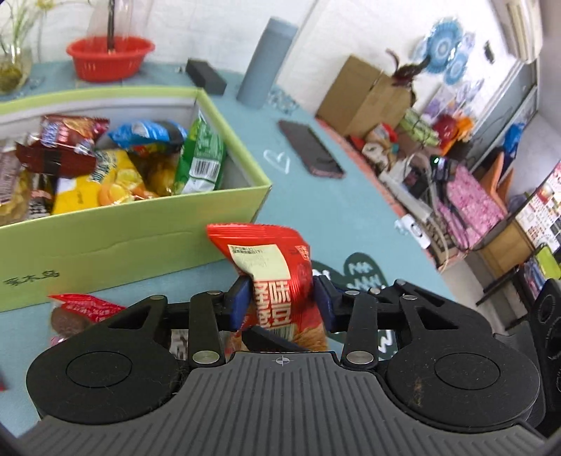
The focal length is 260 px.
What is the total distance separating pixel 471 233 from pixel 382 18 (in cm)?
86.8

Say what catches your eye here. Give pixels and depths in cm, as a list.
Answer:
- green box (105, 245): 12.9 cm
- red snack bag (270, 267): 13.3 cm
- red basket (109, 56): 28.9 cm
- black case (205, 75): 44.0 cm
- grey bottle (263, 63): 42.2 cm
- phone (310, 149): 44.0 cm

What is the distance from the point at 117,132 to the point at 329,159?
0.339m

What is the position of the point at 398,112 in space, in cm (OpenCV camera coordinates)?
(39.9, -38.1, 81.4)

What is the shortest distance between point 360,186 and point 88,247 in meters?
0.413

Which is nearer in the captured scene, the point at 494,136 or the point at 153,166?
the point at 153,166

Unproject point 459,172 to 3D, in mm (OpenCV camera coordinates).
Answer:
(1225, -334, 1532)

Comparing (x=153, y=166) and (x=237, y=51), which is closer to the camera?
(x=153, y=166)

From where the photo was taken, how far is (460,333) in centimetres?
6.1

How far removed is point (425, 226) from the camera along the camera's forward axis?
650 mm

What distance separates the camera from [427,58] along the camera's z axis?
64.8 cm

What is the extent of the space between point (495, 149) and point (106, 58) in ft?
10.405

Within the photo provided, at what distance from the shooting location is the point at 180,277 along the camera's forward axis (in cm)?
20.0

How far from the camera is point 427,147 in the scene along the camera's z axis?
2.938 feet

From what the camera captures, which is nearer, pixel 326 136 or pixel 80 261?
pixel 80 261

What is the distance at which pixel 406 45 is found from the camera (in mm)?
752

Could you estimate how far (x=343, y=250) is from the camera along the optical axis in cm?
31.2

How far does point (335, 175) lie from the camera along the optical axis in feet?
1.371
